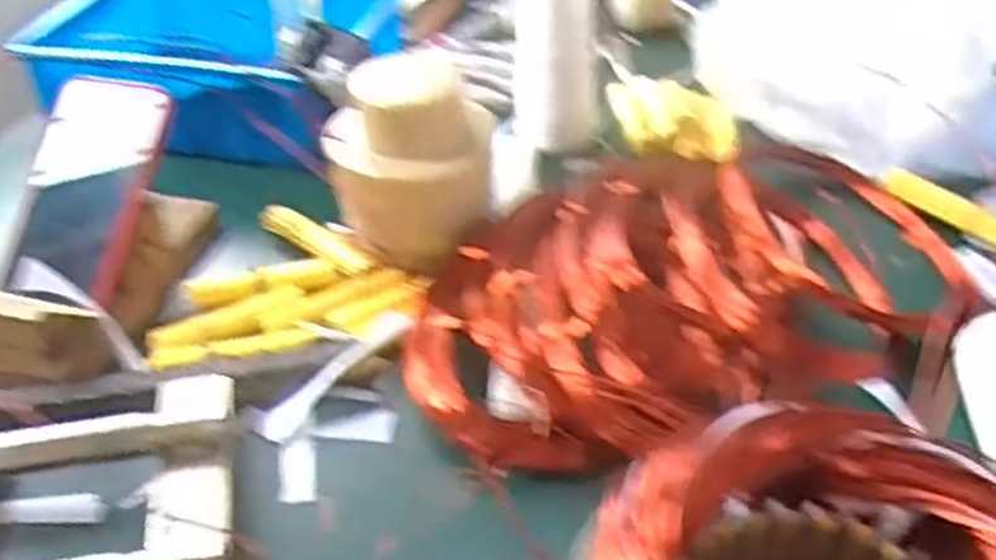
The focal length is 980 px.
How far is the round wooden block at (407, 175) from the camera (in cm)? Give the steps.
Edge pixels: (417, 48), (417, 272)
Real span ~ 15.0 cm
Span in pixels = 272 - 48 = 224 px
Distance = focal length * real span / span in pixels = 980 * 15.0 / 224 = 65.6 cm
